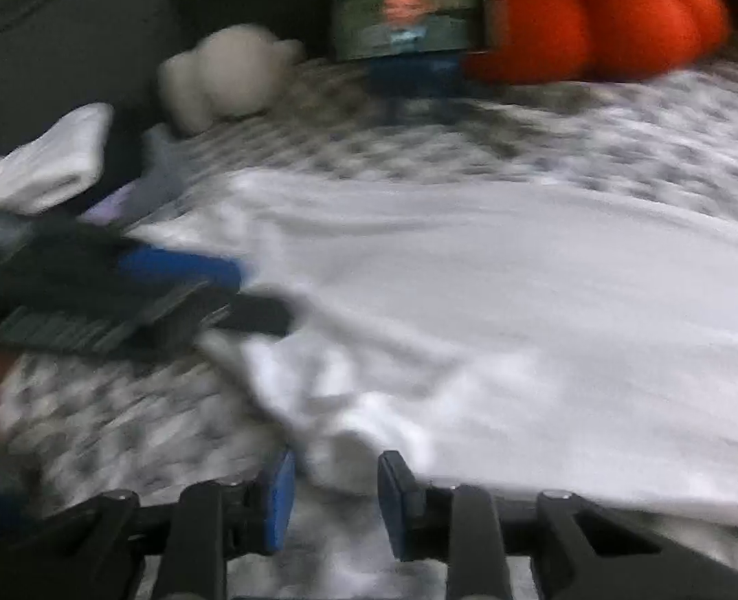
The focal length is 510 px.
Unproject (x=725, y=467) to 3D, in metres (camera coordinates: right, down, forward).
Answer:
(0.125, 0.054, 0.139)

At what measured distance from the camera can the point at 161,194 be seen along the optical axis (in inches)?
17.18

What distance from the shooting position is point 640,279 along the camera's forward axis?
20.4 cm

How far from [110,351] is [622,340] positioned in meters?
0.182

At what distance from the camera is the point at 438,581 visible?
0.489ft

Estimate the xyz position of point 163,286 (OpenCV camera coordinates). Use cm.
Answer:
(-6.5, -0.5, 15.3)

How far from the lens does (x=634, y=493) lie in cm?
14.4

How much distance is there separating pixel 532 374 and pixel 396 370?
0.054 m

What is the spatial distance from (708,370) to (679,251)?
0.069m

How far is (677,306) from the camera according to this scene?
0.189m

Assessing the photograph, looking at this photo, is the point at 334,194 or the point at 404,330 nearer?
the point at 404,330

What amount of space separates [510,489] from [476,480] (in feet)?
0.040

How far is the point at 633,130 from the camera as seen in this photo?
299 mm

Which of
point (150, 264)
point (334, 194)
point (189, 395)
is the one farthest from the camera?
point (334, 194)

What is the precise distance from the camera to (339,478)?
0.559 feet

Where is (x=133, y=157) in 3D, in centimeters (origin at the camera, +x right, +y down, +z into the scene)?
(-21.2, -13.4, 42.1)

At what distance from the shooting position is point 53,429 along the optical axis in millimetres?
249

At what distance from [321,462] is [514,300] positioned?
106 millimetres

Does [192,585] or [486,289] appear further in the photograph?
[486,289]

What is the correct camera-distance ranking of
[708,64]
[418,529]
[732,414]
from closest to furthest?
[418,529] < [732,414] < [708,64]

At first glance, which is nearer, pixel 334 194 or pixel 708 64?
pixel 334 194

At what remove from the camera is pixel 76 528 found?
7.0cm

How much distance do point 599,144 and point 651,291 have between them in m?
0.139
